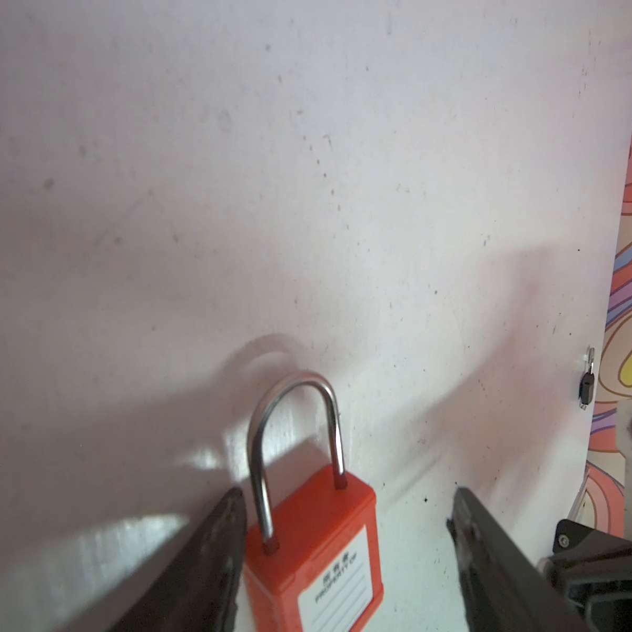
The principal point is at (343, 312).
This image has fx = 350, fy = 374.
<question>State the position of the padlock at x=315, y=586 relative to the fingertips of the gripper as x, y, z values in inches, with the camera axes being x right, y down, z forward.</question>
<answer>-0.3, 0.7, 0.0</answer>
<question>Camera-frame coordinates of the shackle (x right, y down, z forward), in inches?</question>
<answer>-1.0, 1.4, 3.7</answer>
